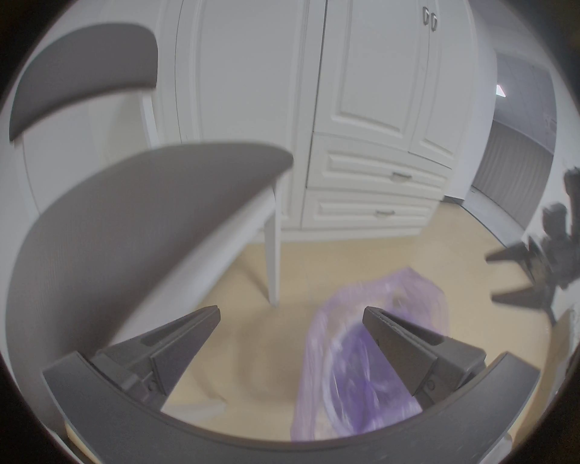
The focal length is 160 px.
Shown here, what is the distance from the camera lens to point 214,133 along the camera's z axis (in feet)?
1.25

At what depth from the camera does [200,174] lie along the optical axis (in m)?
0.12

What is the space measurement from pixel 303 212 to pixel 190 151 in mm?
464

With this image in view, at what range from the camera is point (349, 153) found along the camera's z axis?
1.526 ft

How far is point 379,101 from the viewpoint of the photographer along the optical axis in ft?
1.18

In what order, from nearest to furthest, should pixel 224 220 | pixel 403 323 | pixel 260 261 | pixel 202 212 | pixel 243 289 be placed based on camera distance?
pixel 403 323 → pixel 202 212 → pixel 224 220 → pixel 243 289 → pixel 260 261

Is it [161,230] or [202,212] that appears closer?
[161,230]

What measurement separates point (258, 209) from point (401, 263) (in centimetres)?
73.6

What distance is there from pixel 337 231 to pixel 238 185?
2.100ft

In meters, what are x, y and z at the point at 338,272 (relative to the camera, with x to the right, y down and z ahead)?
(0.190, 0.157, 0.587)

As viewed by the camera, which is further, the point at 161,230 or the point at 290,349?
the point at 290,349

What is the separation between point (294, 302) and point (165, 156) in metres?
0.50

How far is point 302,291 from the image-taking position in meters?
0.52

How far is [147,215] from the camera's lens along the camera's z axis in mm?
68

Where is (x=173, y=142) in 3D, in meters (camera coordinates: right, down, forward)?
(-0.354, -0.276, 0.367)

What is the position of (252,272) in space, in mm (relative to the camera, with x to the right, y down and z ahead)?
(-140, 150, 563)

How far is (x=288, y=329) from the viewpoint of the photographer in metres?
0.41

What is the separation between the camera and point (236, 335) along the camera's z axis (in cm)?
38.4

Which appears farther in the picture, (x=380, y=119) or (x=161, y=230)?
(x=380, y=119)

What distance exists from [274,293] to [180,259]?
1.260ft

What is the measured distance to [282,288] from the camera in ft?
1.72

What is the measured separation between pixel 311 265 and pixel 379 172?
0.45 metres

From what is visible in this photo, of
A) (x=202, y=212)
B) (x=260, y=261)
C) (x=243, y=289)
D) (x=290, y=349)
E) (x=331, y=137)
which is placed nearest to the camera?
(x=202, y=212)
